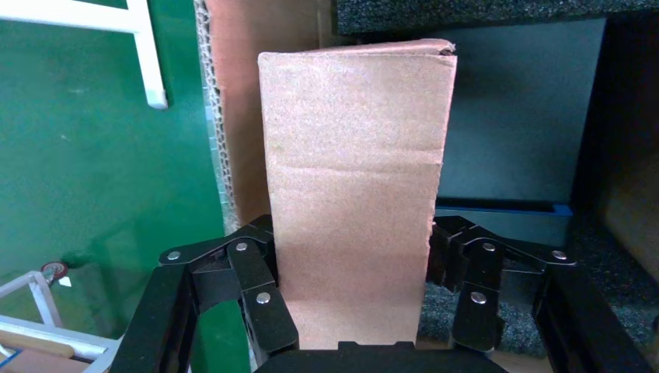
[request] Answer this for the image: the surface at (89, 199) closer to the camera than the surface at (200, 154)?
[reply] No
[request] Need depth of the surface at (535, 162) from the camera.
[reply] Approx. 319 mm
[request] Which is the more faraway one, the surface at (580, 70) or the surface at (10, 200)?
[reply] The surface at (10, 200)
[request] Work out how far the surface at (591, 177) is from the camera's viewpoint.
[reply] Approx. 314 mm
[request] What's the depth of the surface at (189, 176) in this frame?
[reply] Approx. 937 mm
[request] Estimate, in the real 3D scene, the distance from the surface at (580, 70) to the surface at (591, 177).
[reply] Approx. 102 mm
